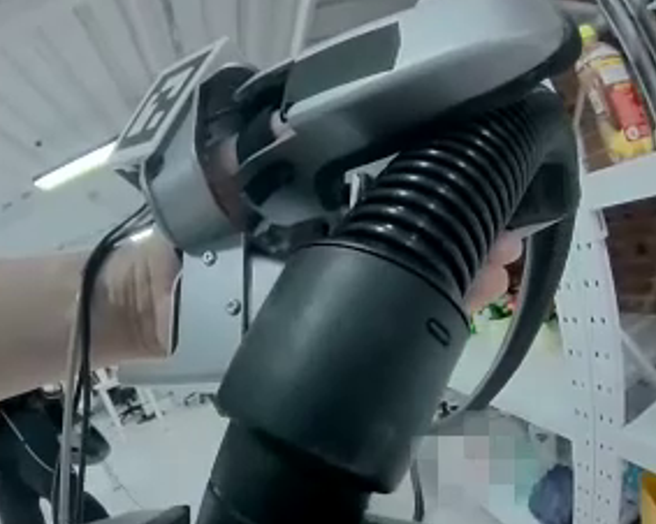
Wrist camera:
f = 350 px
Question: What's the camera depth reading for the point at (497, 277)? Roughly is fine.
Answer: Approximately 0.15 m.

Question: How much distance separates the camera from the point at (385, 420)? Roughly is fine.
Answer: Approximately 0.08 m.

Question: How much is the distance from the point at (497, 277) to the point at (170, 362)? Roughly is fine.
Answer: Approximately 0.14 m.

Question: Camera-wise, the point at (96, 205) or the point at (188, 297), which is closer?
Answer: The point at (188, 297).

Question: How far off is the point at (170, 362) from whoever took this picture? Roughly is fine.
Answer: Approximately 0.12 m.

